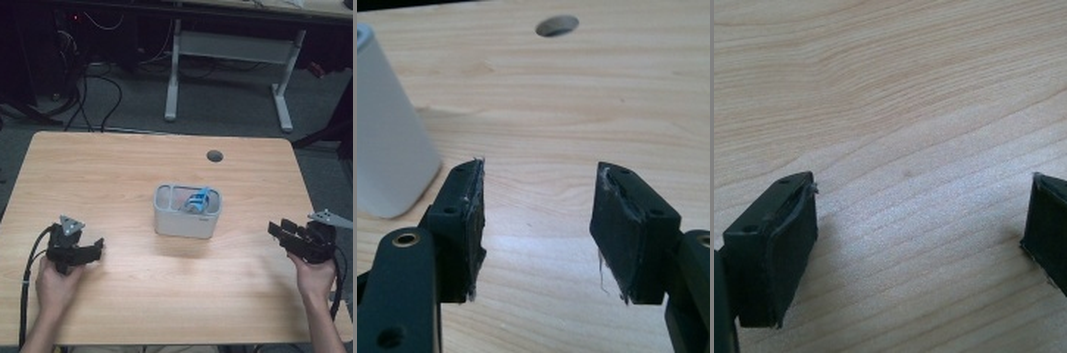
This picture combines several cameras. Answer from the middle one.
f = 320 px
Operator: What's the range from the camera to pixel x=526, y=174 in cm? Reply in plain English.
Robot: The z-distance from the camera to pixel x=526, y=174 is 23.8 centimeters.
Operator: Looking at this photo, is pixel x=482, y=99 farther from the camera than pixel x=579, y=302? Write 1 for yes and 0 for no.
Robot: 1
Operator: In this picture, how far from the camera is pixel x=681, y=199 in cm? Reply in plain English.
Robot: The z-distance from the camera to pixel x=681, y=199 is 20.2 centimeters.
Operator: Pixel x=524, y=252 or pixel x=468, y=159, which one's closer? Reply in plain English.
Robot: Of pixel x=468, y=159 and pixel x=524, y=252, nearest the camera position is pixel x=524, y=252.
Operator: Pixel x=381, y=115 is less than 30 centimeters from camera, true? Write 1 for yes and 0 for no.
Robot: 1
